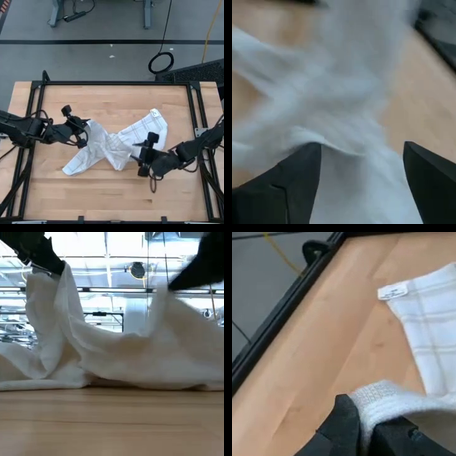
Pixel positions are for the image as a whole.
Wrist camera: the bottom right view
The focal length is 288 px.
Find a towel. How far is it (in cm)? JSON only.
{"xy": [384, 397], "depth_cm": 9.9}
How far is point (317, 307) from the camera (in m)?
0.550
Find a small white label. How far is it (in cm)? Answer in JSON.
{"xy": [395, 290], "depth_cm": 50.3}
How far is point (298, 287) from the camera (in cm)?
59.0
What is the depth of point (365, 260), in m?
0.600
